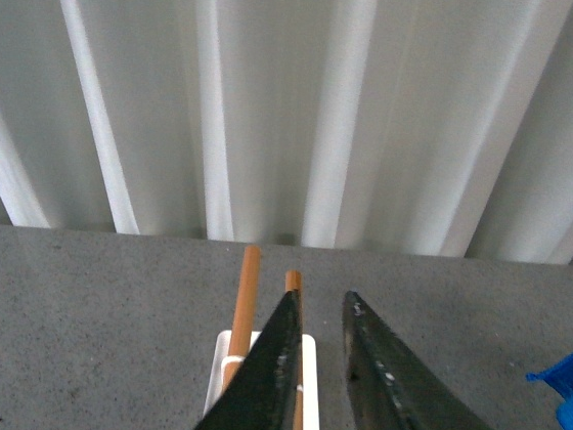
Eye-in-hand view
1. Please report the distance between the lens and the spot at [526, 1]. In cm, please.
40.0 cm
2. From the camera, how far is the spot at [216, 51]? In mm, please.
435 mm
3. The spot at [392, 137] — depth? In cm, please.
52.1 cm
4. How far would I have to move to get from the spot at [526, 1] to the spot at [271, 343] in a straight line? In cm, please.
46.2 cm
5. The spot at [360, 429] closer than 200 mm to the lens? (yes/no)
yes
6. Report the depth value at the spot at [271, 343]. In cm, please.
7.7 cm
